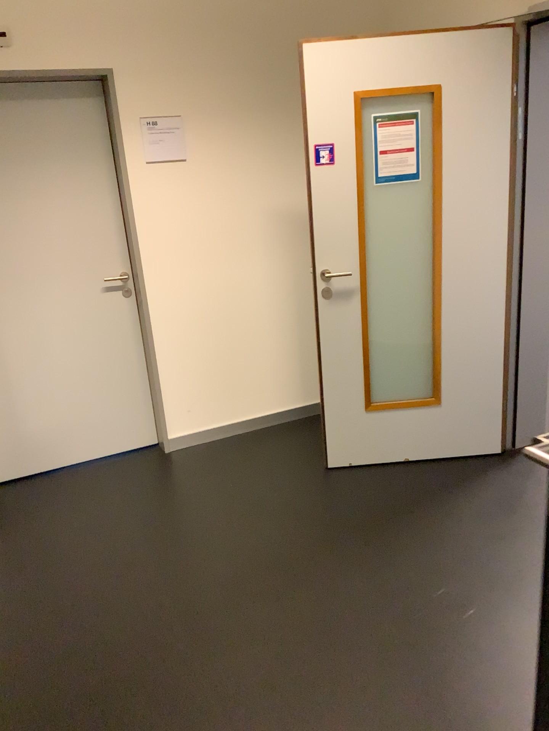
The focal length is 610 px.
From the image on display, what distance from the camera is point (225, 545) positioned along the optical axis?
2553 mm

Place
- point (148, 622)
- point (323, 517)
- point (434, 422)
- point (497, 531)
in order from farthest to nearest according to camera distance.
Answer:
point (434, 422), point (323, 517), point (497, 531), point (148, 622)

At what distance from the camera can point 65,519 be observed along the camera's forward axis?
2.84m

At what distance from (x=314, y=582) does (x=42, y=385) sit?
1834mm

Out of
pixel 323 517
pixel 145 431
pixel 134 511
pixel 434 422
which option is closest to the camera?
pixel 323 517

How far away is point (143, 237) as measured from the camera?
3.15 metres

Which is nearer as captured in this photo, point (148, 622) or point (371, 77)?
point (148, 622)

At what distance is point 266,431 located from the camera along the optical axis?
12.0 ft

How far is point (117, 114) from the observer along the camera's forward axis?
118 inches

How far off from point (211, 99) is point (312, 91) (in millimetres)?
729

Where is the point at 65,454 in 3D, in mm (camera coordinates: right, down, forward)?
(-1158, 539, 3396)

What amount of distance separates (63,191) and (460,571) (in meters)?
2.53

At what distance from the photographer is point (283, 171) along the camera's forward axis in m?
3.43

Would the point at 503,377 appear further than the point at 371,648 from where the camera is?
Yes

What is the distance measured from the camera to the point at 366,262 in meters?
2.87

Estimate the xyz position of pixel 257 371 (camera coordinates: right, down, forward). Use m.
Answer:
(-0.10, 0.08, 3.65)

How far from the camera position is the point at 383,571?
2295mm

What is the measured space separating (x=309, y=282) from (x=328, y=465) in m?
1.05

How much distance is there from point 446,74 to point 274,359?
5.86ft

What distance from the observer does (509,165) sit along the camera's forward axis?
9.06ft

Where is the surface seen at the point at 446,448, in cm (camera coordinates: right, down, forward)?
(89, 47, 313)

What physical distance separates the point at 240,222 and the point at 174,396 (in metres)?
1.05

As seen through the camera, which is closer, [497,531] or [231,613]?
[231,613]
